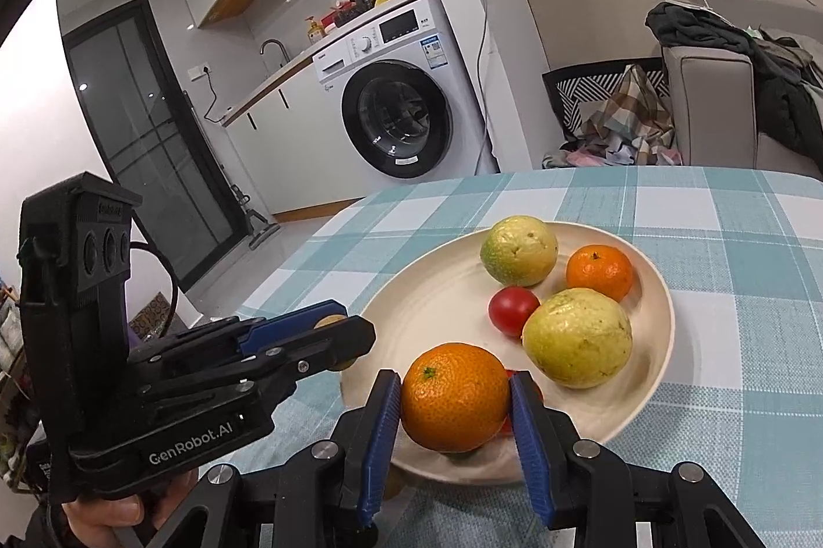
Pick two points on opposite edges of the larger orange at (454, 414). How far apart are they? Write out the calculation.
True size ~ 4.0 cm
Endpoints: (452, 455), (459, 342)
Size in the image = sqrt((459 - 452)**2 + (455 - 342)**2) = 113 px
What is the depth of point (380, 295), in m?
0.256
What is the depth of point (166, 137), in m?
1.542
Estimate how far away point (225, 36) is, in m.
1.593
